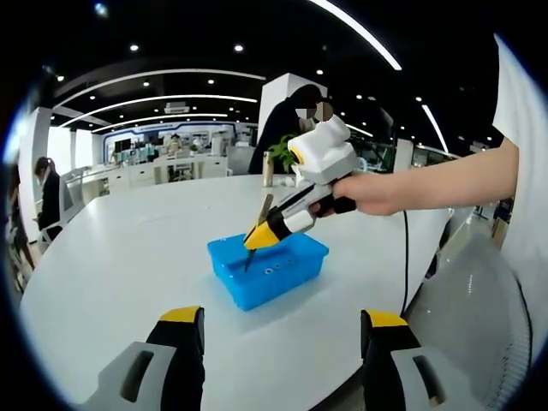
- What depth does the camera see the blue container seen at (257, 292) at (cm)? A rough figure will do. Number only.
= 22
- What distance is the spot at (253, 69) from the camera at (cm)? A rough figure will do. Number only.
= 245
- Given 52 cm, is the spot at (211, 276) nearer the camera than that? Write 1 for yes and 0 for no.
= 1
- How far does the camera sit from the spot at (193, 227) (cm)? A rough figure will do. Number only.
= 44
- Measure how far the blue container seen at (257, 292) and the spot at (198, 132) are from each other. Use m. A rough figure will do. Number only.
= 5.23
